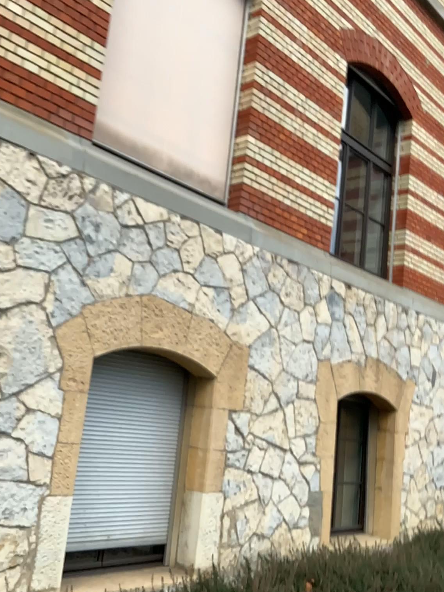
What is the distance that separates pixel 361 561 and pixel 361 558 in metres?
0.09

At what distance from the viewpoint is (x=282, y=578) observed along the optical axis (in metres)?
3.78

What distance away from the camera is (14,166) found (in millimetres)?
4141

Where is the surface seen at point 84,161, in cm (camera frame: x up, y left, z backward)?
(100, 102, -460)

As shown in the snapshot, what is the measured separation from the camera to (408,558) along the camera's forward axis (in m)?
4.61

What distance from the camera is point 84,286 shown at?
14.9ft

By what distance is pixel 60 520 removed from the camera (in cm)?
431

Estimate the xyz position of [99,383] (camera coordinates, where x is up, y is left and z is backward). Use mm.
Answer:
(-677, 959, -4850)

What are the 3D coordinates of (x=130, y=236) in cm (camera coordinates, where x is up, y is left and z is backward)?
(46, 71, -485)

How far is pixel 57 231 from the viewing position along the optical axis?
4372mm

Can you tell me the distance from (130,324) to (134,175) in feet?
3.89

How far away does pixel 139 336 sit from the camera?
4805 millimetres

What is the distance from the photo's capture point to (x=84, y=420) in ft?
15.6

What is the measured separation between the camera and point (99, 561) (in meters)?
4.92
